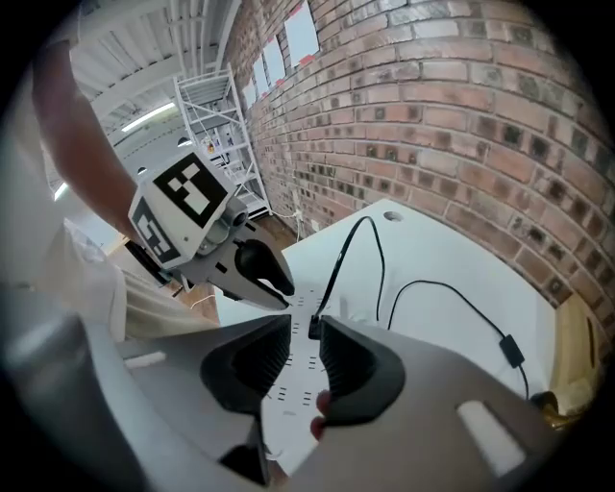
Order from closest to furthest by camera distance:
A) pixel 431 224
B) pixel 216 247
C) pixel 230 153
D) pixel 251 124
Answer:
pixel 216 247, pixel 431 224, pixel 251 124, pixel 230 153

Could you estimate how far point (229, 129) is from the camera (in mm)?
1840

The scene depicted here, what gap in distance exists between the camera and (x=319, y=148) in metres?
0.642

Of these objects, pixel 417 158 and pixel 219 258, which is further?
pixel 417 158

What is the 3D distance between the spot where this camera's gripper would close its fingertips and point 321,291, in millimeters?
128

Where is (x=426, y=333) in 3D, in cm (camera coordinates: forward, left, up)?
(16.2, -18.4, -13.8)

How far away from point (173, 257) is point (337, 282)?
9.72 inches

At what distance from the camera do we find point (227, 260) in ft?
0.455

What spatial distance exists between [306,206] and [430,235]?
0.857 m

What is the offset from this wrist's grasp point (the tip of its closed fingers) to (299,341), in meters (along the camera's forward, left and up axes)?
(0.064, 0.002, -0.077)

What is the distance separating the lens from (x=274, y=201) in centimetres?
170.8

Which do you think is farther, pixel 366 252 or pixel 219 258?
pixel 366 252

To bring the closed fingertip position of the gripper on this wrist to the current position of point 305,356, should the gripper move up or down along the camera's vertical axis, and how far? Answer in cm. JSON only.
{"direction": "down", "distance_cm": 8.8}

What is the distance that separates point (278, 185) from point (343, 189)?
90.9 centimetres

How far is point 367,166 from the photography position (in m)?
0.480

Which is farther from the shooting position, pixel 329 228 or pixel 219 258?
pixel 329 228

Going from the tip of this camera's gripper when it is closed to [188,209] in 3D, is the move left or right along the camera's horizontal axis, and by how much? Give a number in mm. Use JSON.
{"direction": "left", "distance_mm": 77}

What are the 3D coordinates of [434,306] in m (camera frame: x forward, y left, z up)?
(0.189, -0.222, -0.107)

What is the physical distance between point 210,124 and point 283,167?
6.233 ft

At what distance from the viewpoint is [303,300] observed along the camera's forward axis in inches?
8.60

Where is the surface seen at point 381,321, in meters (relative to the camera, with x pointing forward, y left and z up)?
(0.195, -0.119, -0.121)

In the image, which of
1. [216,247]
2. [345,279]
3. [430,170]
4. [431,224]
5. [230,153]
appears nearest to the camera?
[216,247]

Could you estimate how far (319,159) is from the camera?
0.685 meters

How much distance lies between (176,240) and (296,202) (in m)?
1.150

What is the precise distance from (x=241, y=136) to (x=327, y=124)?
1766mm

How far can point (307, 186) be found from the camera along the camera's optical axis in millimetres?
916

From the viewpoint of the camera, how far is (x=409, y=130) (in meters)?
0.288
